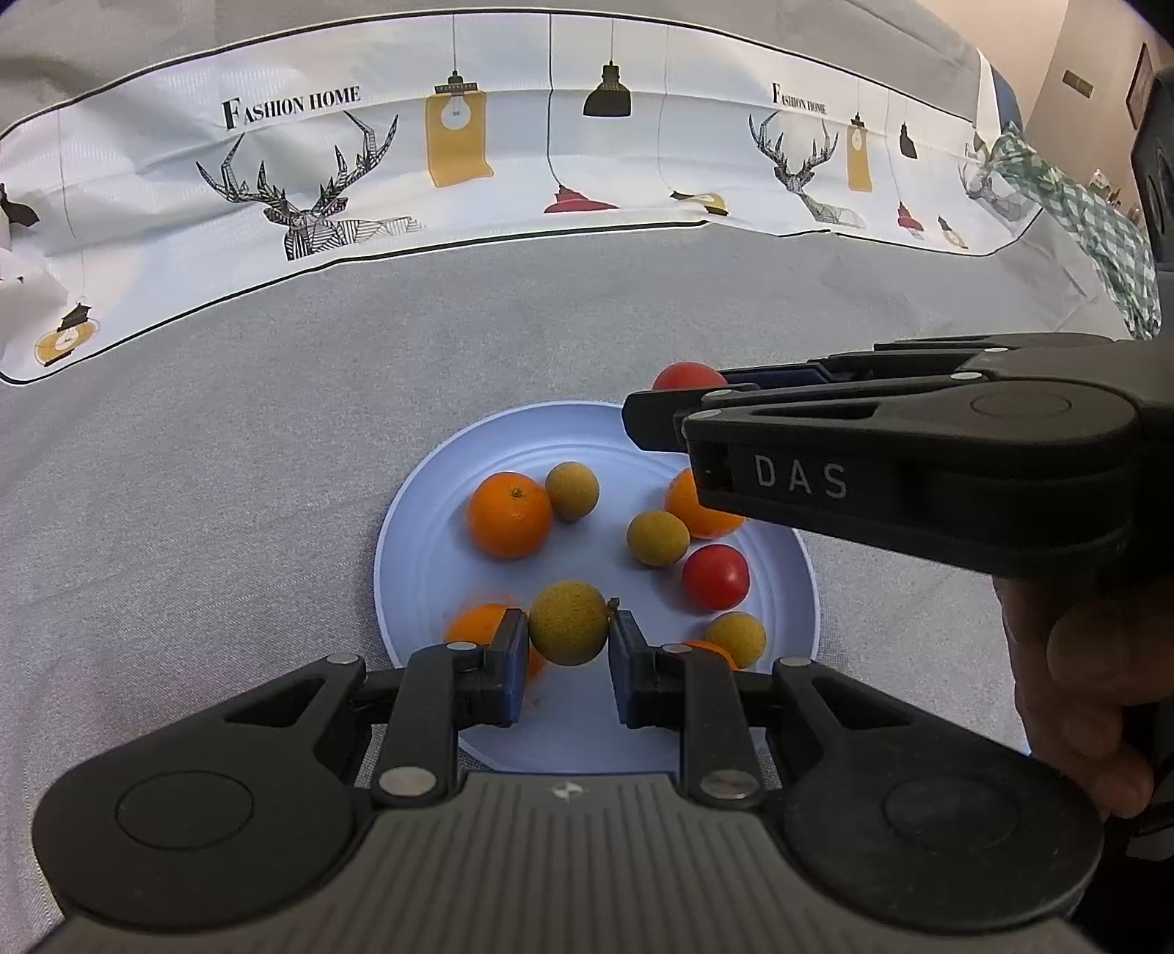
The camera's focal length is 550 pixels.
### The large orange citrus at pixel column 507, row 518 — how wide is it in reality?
3.8 cm

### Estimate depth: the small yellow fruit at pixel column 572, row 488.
25.9 cm

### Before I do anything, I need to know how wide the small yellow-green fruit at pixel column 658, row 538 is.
2.9 cm

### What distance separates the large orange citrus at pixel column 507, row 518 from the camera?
23.8 cm

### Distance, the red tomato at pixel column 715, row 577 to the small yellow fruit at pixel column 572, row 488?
7.9 cm

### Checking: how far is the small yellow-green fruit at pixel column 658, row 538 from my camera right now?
25.1 cm

